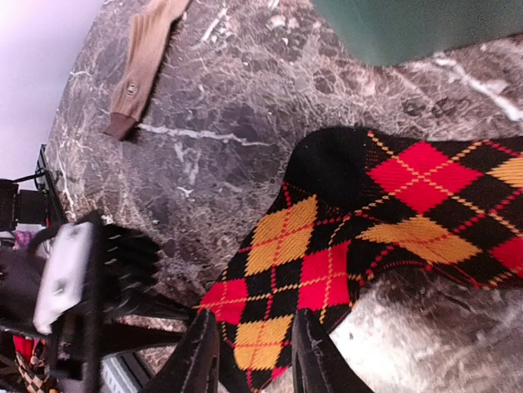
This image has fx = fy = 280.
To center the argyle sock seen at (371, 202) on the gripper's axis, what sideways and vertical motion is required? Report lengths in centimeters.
The gripper should go 6.0 cm right and 2.6 cm up.
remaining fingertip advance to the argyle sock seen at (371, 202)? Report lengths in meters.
The argyle sock seen at (371, 202): 0.059 m.
